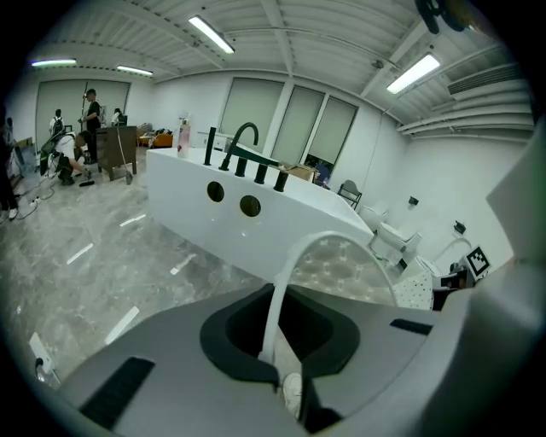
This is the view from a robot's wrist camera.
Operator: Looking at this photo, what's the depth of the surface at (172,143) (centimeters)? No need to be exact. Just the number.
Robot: 328
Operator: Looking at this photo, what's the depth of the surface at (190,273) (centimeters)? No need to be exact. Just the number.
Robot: 66
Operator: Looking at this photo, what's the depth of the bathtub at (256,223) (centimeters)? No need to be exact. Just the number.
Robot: 63
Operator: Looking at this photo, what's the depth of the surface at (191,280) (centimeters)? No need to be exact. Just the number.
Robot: 63
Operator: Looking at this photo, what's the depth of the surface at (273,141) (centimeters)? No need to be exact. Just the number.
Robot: 305
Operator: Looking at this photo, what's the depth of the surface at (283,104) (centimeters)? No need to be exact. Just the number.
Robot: 259
